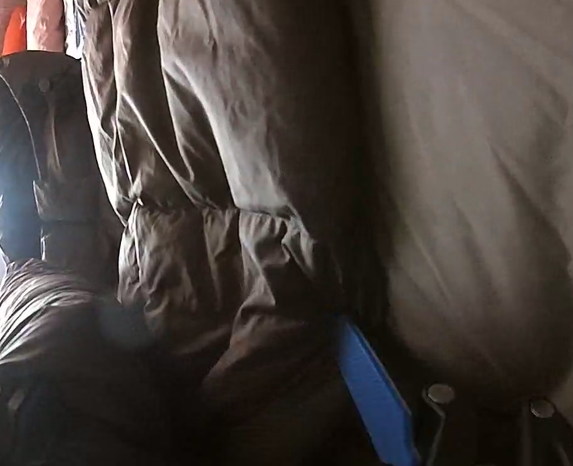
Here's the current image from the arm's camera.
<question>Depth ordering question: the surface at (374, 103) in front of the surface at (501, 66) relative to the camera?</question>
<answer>no</answer>
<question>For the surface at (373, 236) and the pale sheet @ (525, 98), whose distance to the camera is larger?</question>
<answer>surface at (373, 236)</answer>
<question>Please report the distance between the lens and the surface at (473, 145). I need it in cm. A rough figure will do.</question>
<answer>9</answer>
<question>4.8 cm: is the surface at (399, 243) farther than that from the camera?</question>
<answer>yes</answer>
